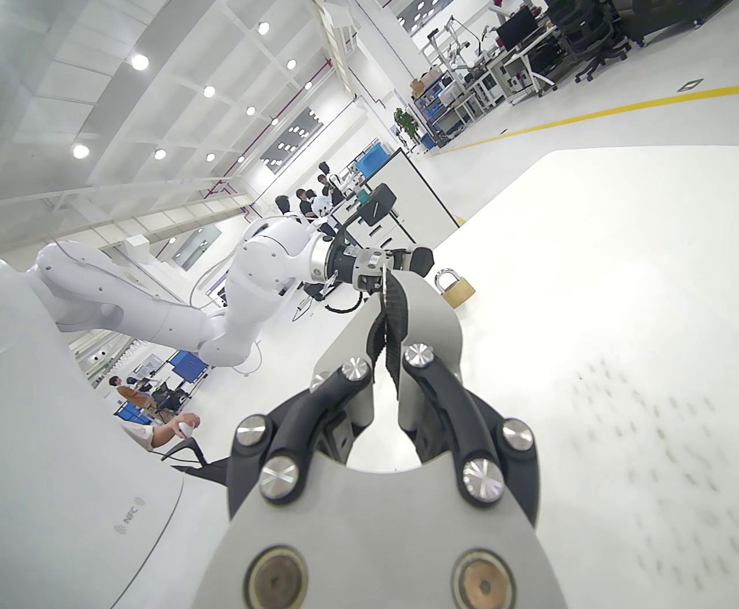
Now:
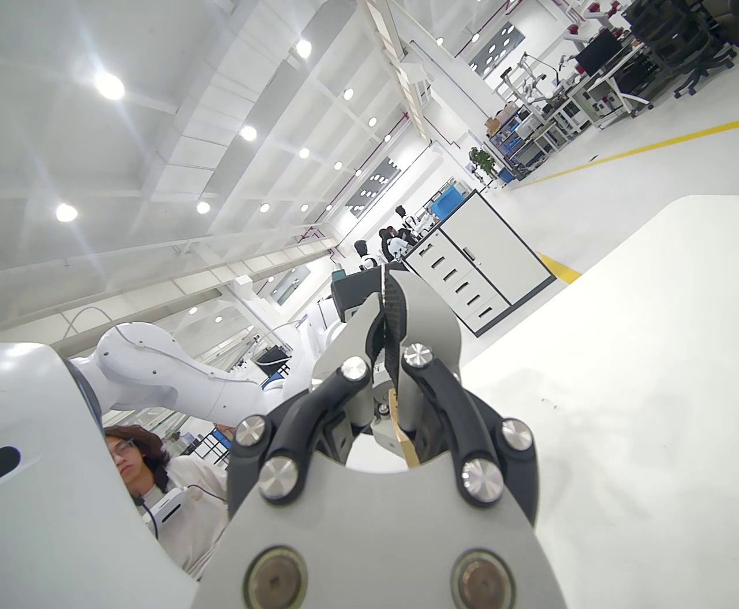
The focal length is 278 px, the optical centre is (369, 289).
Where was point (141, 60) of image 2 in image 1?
out of view
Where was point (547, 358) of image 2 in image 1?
[451, 265]
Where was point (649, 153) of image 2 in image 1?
[546, 130]
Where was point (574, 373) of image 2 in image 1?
[468, 270]
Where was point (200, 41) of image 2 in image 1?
out of view
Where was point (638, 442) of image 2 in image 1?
[502, 294]
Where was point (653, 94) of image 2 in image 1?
[558, 77]
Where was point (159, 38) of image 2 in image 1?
out of view
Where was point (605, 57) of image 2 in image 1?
[522, 34]
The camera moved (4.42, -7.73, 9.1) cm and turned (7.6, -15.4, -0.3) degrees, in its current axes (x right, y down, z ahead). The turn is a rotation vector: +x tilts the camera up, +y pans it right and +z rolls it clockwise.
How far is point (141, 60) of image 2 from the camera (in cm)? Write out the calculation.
Match in image 1: out of view, so can't triangulate
Depth: about 225.4 cm
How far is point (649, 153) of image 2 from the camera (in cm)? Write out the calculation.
Match in image 1: (546, 130)
Lens distortion: too large to triangulate
Depth: about 222.2 cm
